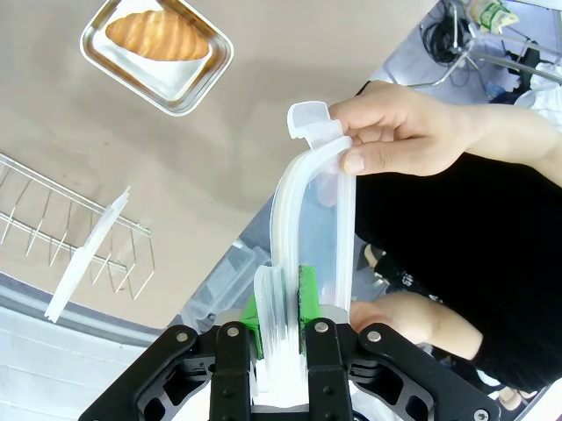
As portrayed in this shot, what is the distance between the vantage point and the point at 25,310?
1.307 metres

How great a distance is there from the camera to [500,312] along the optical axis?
0.411m

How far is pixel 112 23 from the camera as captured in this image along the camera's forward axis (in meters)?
0.311

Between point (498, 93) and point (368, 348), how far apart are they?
2867mm

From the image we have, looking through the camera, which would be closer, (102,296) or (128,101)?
(128,101)

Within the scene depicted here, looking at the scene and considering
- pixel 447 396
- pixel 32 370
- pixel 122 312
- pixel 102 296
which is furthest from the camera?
pixel 32 370

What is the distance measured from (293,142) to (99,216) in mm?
359

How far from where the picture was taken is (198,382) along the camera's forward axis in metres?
0.098

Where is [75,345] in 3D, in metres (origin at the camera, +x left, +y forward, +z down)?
(1.184, 1.458, 0.733)

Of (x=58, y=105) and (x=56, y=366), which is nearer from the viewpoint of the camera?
(x=58, y=105)

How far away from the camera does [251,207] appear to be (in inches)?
23.46

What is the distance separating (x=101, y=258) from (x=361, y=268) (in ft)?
7.722

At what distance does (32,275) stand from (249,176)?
43.5cm

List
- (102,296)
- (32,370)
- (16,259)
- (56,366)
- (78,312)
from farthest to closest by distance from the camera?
(78,312) → (56,366) → (32,370) → (102,296) → (16,259)

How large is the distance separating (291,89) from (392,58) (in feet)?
4.736

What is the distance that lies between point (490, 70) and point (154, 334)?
3.298 metres

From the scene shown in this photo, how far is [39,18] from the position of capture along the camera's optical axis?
0.267 metres

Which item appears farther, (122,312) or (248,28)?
(122,312)

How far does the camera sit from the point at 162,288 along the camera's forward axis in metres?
0.587

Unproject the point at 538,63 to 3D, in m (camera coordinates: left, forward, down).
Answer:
(-1.845, 1.551, -1.105)

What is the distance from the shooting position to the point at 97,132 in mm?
393

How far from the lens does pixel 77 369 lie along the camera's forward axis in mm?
1353

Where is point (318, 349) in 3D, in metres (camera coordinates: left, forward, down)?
(-0.011, 0.093, 0.041)
